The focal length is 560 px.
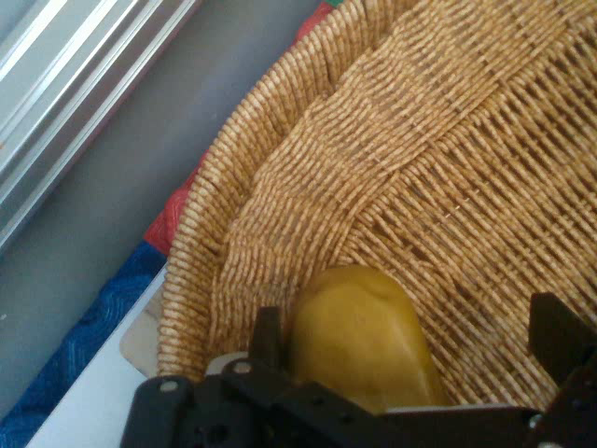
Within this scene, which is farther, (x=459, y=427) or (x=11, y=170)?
(x=11, y=170)

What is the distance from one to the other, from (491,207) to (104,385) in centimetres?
18.8

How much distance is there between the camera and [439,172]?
0.795 ft

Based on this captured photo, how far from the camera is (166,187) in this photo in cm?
56.5

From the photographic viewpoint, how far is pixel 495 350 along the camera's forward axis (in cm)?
22.6

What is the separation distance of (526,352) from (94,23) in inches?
13.19

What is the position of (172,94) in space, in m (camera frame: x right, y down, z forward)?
(-0.111, -0.113, 0.496)

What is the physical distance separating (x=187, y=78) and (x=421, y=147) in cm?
31.1

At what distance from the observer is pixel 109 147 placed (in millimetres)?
474

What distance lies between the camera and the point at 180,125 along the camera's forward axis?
20.79 inches

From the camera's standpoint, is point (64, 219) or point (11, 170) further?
point (64, 219)

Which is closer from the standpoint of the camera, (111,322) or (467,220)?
(467,220)

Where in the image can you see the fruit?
(360,336)

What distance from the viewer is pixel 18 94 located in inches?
15.12

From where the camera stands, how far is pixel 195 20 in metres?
0.467

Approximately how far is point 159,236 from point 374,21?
0.387 meters

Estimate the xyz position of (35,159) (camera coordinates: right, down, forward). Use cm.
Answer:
(-18.3, -4.5, 39.6)

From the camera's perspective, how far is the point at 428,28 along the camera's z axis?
231mm

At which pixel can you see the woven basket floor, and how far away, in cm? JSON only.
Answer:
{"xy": [449, 140], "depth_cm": 24.4}
